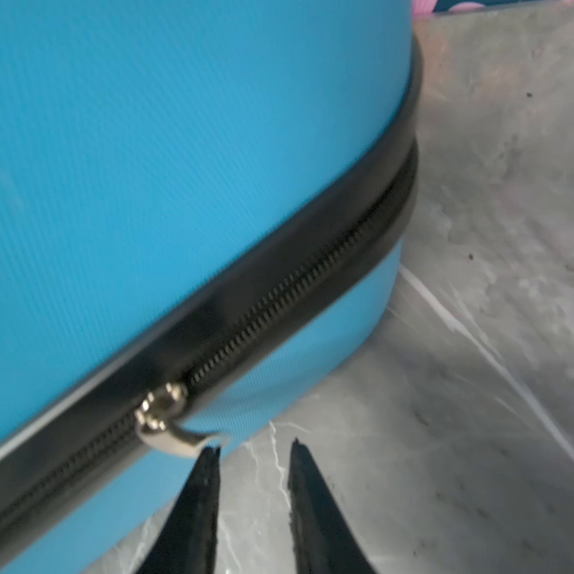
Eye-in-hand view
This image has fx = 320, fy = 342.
Which side border of the image, right or left, has less space between it and the luggage at (91, 202)?
A: left
B: right
A
If a fog effect that thickens with distance were added to this image, which of the metal zip slider at (164, 405) or the luggage at (91, 202) would look more washed out?
A: the luggage
B: the metal zip slider
B
In a y-up frame laid over the photo, is the y component of the offset vector from the metal zip slider at (164, 405) toward the luggage at (91, 202) negative or positive?
A: positive
B: negative
A
